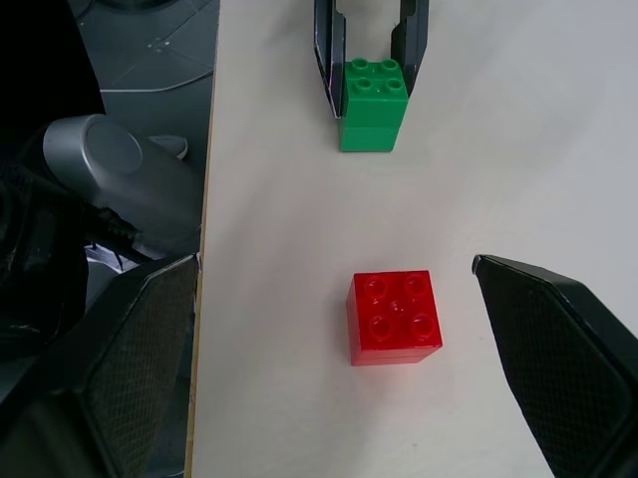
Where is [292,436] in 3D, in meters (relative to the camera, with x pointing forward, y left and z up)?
(0.157, 0.009, -0.080)

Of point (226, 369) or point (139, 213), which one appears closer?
point (226, 369)

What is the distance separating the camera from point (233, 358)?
6.70 inches

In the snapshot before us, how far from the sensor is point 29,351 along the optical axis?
29.1cm

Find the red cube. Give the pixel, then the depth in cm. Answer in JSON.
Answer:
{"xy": [394, 317], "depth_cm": 14.6}

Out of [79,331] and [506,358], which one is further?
[506,358]

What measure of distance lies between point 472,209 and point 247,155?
12.6 centimetres

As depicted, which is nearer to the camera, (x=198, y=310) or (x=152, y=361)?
(x=152, y=361)

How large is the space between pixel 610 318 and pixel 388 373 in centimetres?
11.5

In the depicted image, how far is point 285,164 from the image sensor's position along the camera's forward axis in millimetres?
220

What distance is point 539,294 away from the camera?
0.074 meters

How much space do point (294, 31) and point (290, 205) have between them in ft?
0.466

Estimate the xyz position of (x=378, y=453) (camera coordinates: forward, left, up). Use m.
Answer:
(0.156, -0.026, -0.086)

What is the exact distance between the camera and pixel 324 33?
0.664 feet

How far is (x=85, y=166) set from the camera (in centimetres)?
34.7

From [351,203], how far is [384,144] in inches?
1.55

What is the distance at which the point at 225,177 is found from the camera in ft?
0.702

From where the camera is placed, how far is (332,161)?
22.1cm
